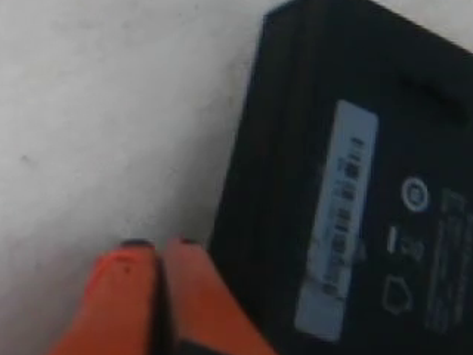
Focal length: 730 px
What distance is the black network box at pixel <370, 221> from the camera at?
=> 121 millimetres
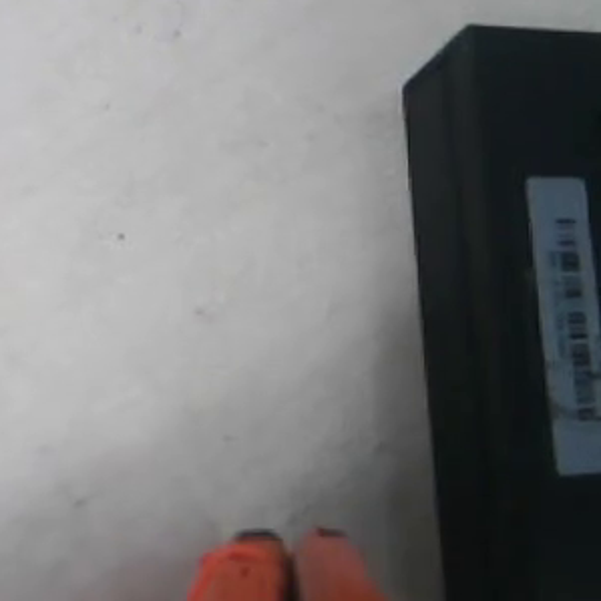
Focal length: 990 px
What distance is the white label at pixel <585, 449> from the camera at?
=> 129 millimetres
